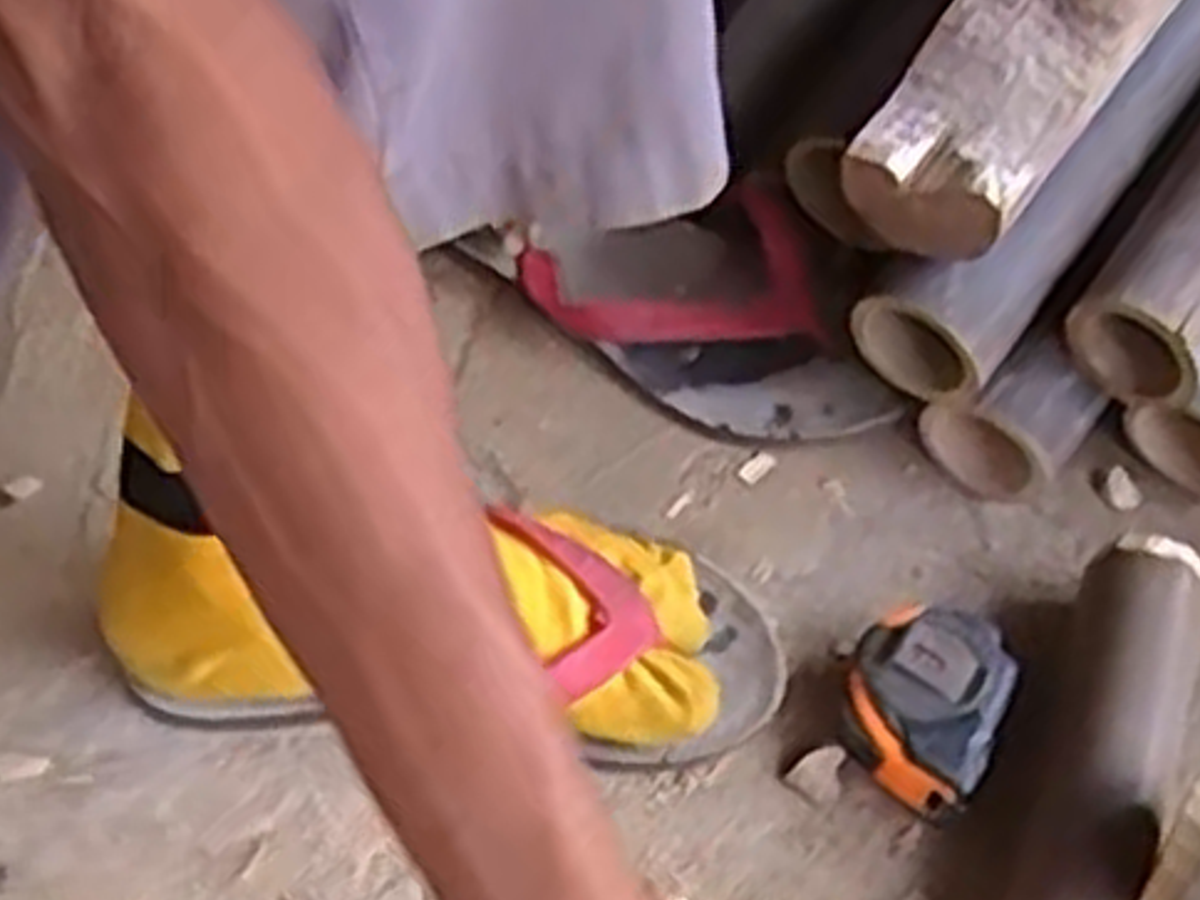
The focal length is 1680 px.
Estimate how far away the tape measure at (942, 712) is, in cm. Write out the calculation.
Opposite edges: (930, 605), (932, 819)
True size ≈ 7.8 cm
Apparent size = √((932 - 930)² + (819 - 605)²) = 214 px
Distance from the camera = focal length · true size / apparent size = 1680 · 7.8 / 214 = 61.2 cm
